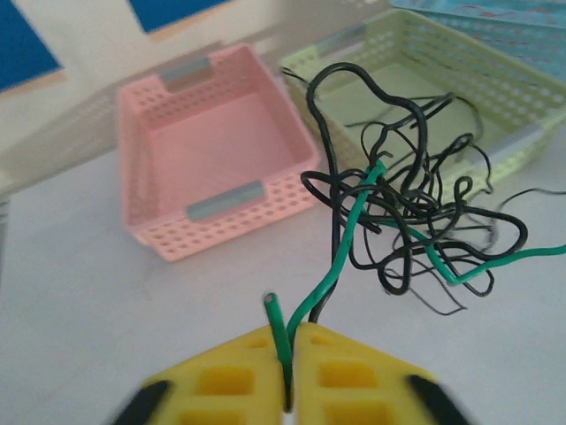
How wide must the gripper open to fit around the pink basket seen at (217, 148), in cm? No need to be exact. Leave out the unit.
21
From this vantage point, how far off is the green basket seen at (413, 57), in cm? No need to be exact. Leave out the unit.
51
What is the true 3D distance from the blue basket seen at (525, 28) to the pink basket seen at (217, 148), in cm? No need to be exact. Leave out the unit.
42
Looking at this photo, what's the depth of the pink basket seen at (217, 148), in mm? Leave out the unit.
506
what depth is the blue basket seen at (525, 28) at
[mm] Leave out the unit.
420
